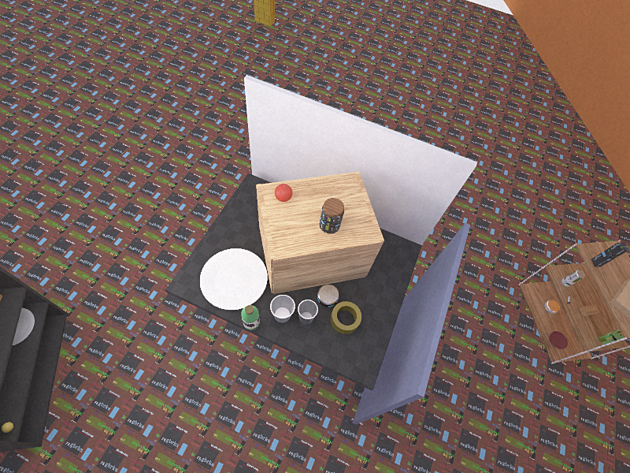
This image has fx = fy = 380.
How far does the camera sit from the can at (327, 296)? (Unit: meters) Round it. 1.5 m
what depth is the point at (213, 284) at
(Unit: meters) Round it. 1.5 m
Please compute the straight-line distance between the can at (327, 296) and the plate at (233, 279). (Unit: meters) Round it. 0.4 m
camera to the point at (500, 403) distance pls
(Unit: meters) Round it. 2.2 m
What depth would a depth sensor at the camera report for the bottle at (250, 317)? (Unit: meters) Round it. 1.3 m
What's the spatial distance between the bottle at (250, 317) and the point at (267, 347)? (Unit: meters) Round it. 1.0 m
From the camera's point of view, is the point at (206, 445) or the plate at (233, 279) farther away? The point at (206, 445)
